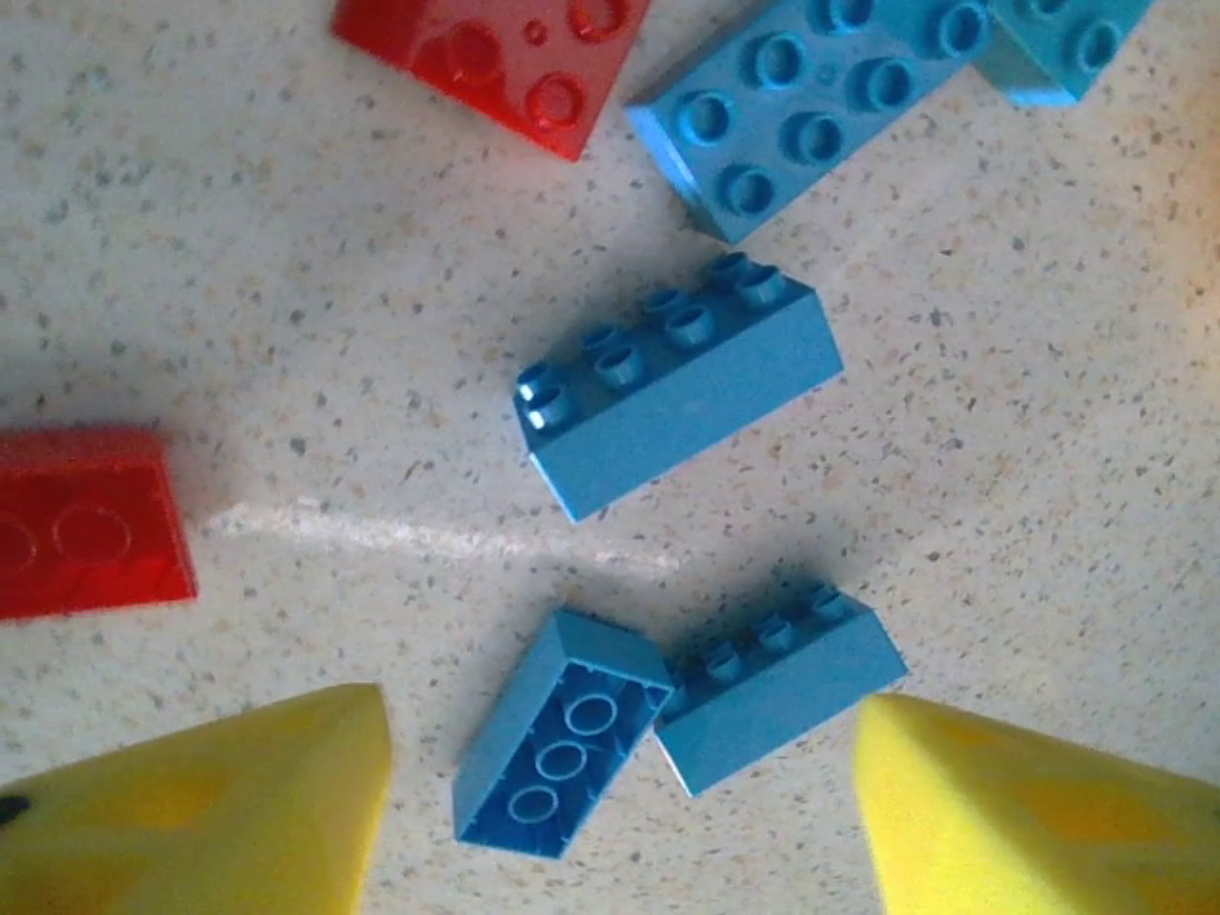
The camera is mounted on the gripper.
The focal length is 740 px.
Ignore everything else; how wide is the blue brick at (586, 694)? Around 36 mm, I'd say.
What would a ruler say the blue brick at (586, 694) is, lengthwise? It's 66 mm long.
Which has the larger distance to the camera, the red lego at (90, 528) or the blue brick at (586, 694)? The blue brick is further away.
